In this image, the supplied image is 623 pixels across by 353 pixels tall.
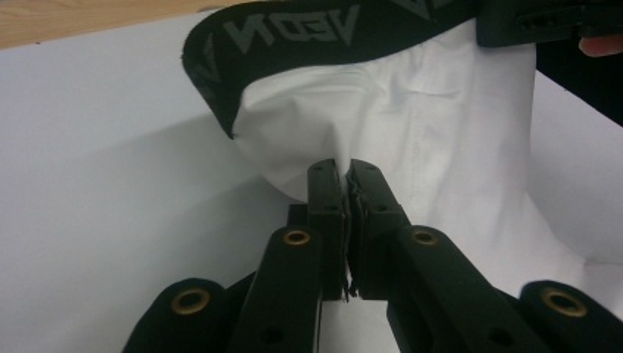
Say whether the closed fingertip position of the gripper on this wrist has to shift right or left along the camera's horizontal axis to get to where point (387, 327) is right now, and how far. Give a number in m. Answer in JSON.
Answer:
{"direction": "right", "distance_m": 0.027}

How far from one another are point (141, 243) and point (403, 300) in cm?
13.9

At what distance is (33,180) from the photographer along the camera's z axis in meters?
0.17

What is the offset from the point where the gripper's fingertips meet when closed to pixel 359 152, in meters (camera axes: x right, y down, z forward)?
(0.008, -0.017, 0.005)

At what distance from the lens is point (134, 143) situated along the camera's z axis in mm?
192

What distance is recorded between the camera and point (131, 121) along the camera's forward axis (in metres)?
0.20

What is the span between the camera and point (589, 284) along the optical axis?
19.9cm

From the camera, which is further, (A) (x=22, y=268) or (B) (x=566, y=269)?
(B) (x=566, y=269)

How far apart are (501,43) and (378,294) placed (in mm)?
143

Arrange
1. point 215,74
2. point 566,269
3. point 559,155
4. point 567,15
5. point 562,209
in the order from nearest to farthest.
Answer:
point 215,74 < point 567,15 < point 566,269 < point 562,209 < point 559,155

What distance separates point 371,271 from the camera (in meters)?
0.08

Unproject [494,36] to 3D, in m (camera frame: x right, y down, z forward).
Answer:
(0.089, -0.069, 0.154)

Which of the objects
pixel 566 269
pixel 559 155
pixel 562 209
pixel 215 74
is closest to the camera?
pixel 215 74

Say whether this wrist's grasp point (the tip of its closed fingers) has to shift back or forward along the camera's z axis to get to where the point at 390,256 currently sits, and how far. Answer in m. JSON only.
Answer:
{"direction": "back", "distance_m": 0.037}

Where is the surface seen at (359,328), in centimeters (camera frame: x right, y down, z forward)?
(2.3, 7.3, 15.3)

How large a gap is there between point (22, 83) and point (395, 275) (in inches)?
9.92

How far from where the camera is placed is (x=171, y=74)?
0.757ft

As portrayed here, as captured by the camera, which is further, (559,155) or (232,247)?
(559,155)

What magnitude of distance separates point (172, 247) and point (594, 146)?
352 mm

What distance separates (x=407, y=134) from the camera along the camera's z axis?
140 millimetres

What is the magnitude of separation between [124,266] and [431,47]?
185 millimetres

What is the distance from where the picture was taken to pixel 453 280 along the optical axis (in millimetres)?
60

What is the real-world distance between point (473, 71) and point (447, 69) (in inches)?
0.65

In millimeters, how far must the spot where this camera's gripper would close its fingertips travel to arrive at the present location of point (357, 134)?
26

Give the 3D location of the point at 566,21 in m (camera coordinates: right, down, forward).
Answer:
(0.114, -0.070, 0.142)

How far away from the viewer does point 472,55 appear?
16.5 centimetres
